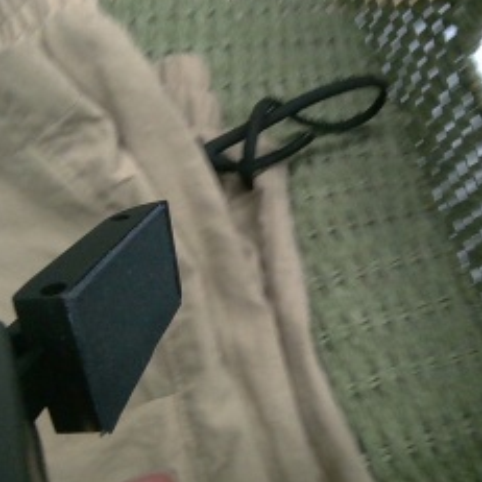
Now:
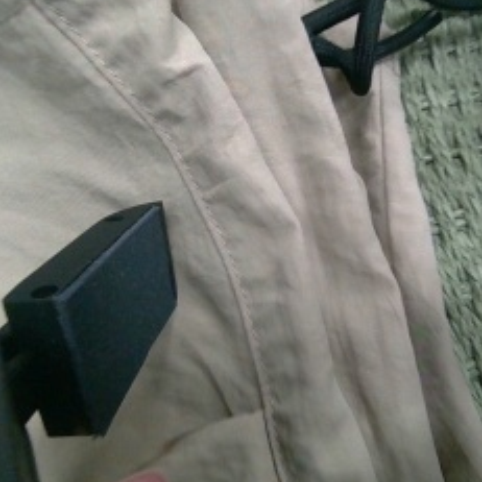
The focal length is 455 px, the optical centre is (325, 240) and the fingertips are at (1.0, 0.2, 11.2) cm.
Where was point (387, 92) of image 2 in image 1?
[275, 188]
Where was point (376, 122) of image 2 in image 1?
[266, 208]
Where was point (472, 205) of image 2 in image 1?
[346, 266]
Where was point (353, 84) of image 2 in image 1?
[246, 183]
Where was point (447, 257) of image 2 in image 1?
[330, 304]
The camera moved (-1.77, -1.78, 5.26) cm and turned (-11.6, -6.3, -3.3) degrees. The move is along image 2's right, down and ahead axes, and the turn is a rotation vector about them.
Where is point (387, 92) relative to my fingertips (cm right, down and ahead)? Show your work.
Match in image 1: (275, 188)
Lens distortion: small
Without the rotation = (275, 188) rotated by (11.6, 6.3, 3.3) degrees = (330, 90)
Parallax in x = 330 - 387 = -57 px
Pixels from centre = 330 - 325 = 5 px
Depth = (focal length · move right - pixels from centre · move ahead) / parallax = (455 · (-1.77) - 5 · 5.26) / (-57) = (-805.35 - 26.3) / (-57) = -831.65 / (-57) = 14.6 cm
Right of the camera = (x - centre x) · depth / focal length = (387 - 325) · 14.6 / 455 = 2.0 cm
Down from the camera = (y - centre y) · depth / focal length = (92 - 240) · 14.6 / 455 = -4.7 cm
From the fingertips = (right, down, depth) - fingertips = (2.0, -4.7, 14.6) - (1.0, 0.2, 11.2) = (1.0, -4.9, 3.4) cm
Between the fingers? no
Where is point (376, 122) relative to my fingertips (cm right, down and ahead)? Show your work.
Match in image 1: (266, 208)
Lens distortion: small
Without the rotation = (266, 208) rotated by (11.6, 6.3, 3.3) degrees = (320, 111)
Parallax in x = 320 - 376 = -56 px
Pixels from centre = 320 - 325 = -5 px
Depth = (focal length · move right - pixels from centre · move ahead) / parallax = (455 · (-1.77) - (-5) · 5.26) / (-56) = (-805.35 - (-26.3)) / (-56) = -779.05 / (-56) = 13.9 cm
Right of the camera = (x - centre x) · depth / focal length = (376 - 325) · 13.9 / 455 = 1.6 cm
Down from the camera = (y - centre y) · depth / focal length = (122 - 240) · 13.9 / 455 = -3.6 cm
From the fingertips = (right, down, depth) - fingertips = (1.6, -3.6, 13.9) - (1.0, 0.2, 11.2) = (0.6, -3.8, 2.7) cm
Between the fingers? no
